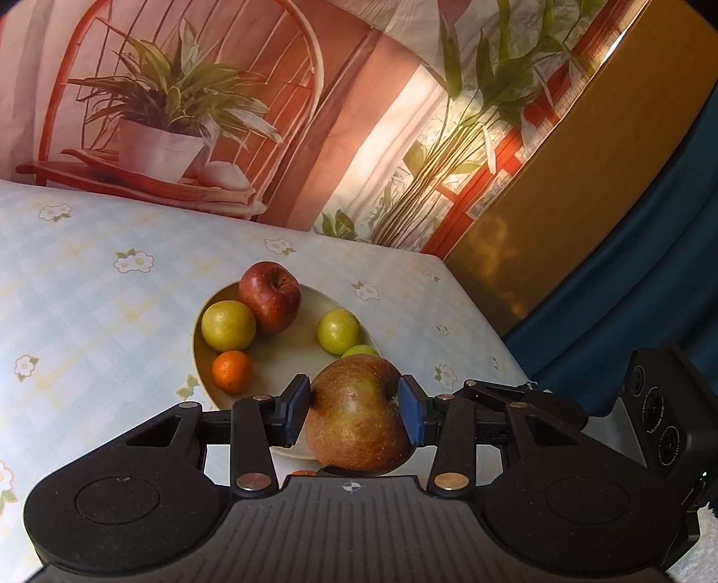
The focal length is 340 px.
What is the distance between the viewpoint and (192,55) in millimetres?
314

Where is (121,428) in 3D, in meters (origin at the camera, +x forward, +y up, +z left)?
(0.191, -0.091, 0.168)

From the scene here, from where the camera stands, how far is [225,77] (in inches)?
14.02

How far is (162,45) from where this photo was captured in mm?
283

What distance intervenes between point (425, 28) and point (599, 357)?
77.1 cm

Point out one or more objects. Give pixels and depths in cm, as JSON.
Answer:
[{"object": "small orange", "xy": [232, 371], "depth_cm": 24.4}, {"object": "red apple", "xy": [269, 295], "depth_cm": 28.9}, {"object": "large brownish-green apple", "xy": [356, 414], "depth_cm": 13.7}, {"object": "cream plate", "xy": [288, 354], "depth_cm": 32.0}, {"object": "pale floral cloth", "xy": [90, 278], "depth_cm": 25.0}]

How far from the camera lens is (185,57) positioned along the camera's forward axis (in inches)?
12.27

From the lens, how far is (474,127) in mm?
565

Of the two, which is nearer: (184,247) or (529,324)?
(184,247)

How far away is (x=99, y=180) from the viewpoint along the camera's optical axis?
388 millimetres

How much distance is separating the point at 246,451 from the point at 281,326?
23.5 cm

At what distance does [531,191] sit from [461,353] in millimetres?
492

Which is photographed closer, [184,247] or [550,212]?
[184,247]

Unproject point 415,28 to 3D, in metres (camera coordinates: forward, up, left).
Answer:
(0.375, 0.418, -0.096)

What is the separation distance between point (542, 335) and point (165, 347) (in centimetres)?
88.9

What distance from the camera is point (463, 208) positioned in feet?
2.429

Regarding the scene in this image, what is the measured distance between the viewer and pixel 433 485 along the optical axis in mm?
60

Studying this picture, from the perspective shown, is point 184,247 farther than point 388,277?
No
